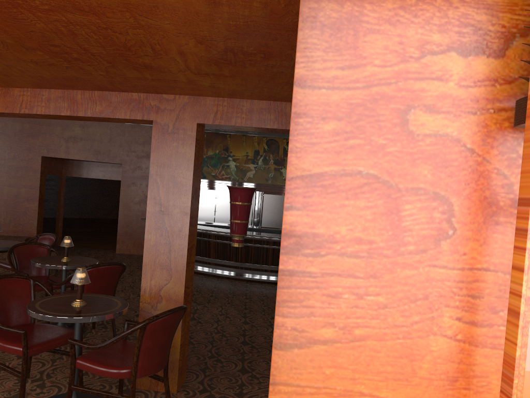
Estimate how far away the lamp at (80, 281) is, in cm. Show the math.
Endpoints: (80, 266), (80, 307)
Actual size ≈ 27.5 cm
Size in pixels = 307 - 266 = 41 px
Focal length ≈ 460 px
Depth = focal length * actual size / size in pixels = 460 * 27.5 / 41 = 308.5 cm
